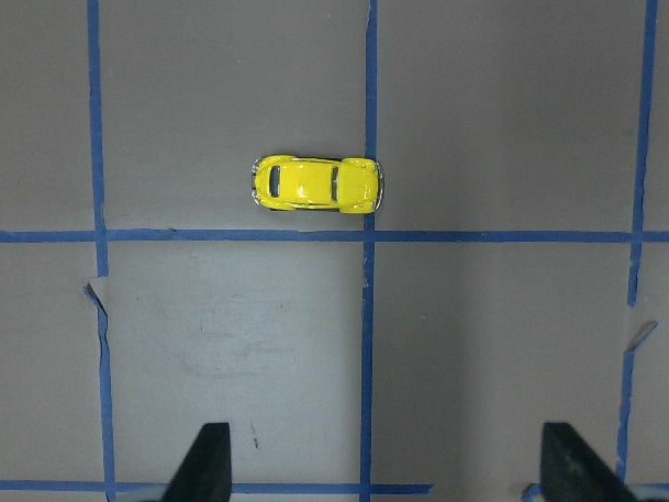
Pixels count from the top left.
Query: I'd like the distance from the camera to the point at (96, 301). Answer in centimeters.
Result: 46.8
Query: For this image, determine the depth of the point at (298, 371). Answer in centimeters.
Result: 47.2
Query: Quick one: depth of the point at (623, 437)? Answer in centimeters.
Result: 47.3
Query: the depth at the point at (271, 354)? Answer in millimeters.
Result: 471
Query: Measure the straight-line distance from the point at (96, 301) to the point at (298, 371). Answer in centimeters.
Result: 19.5
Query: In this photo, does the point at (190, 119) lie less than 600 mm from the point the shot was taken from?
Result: Yes.
